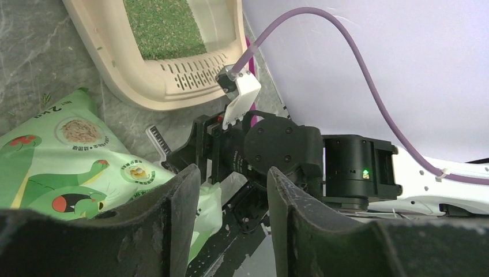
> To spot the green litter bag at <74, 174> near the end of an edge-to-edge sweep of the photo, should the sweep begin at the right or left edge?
right
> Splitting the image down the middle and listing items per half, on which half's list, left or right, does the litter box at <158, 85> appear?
left
